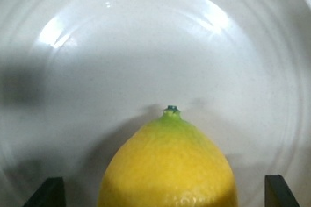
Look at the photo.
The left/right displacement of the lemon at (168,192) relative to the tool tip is 0.3 centimeters to the right.
